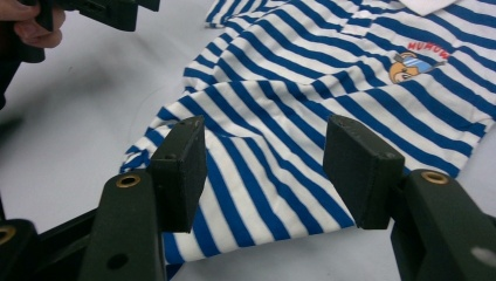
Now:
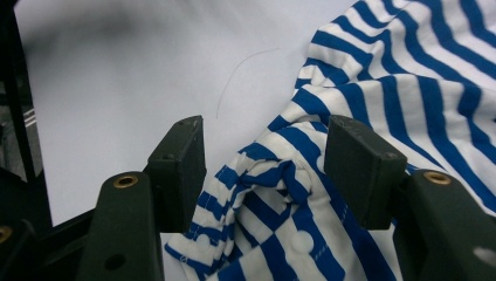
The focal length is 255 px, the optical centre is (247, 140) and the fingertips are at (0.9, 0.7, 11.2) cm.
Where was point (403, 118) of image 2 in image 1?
[234, 110]
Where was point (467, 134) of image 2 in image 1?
[279, 110]
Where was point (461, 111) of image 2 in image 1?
[269, 97]
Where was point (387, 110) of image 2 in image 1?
[221, 107]
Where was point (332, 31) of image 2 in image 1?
[193, 65]
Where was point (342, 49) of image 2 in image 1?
[196, 76]
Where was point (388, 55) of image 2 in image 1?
[230, 73]
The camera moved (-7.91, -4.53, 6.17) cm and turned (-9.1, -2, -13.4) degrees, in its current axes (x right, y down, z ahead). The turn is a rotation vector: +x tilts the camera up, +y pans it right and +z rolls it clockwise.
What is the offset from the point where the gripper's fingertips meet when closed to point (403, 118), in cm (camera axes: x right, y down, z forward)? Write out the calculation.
In image 1: (234, 110)
Lens distortion: small
Corrected for the turn = (234, 110) rotated by (9.1, 2, 13.4) degrees = (255, 67)
Parallax in x = 255 − 403 = -148 px
Pixels from centre = 255 − 247 = 8 px
Depth = (focal length × move right − pixels from centre × move ahead) ÷ parallax = (255 × (-7.91) − 8 × 6.17) ÷ (-148) = (-2017.05 − 49.36) ÷ (-148) = -2066.41 ÷ (-148) = 14.0 cm
Right of the camera = (x − centre x) × depth ÷ focal length = (403 − 247) × 14.0 ÷ 255 = 8.6 cm
Down from the camera = (y − centre y) × depth ÷ focal length = (118 − 140) × 14.0 ÷ 255 = -1.2 cm
Offset = (right, down, depth) − fingertips = (8.6, -1.2, 14.0) − (0.9, 0.7, 11.2) = (7.7, -1.9, 2.8) cm
Would the fingertips close on that exact spot? no
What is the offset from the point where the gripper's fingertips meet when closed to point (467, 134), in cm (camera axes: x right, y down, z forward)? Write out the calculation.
In image 1: (279, 110)
Lens distortion: small
Corrected for the turn = (279, 110) rotated by (9.1, 2, 13.4) degrees = (300, 78)
Parallax in x = 300 − 467 = -167 px
Pixels from centre = 300 − 247 = 53 px
Depth = (focal length × move right − pixels from centre × move ahead) ÷ parallax = (255 × (-7.91) − 53 × 6.17) ÷ (-167) = (-2017.05 − 327.01) ÷ (-167) = -2344.06 ÷ (-167) = 14.0 cm
Right of the camera = (x − centre x) × depth ÷ focal length = (467 − 247) × 14.0 ÷ 255 = 12.1 cm
Down from the camera = (y − centre y) × depth ÷ focal length = (134 − 140) × 14.0 ÷ 255 = -0.3 cm
Offset = (right, down, depth) − fingertips = (12.1, -0.3, 14.0) − (0.9, 0.7, 11.2) = (11.2, -1.0, 2.8) cm
Would the fingertips close on that exact spot? no
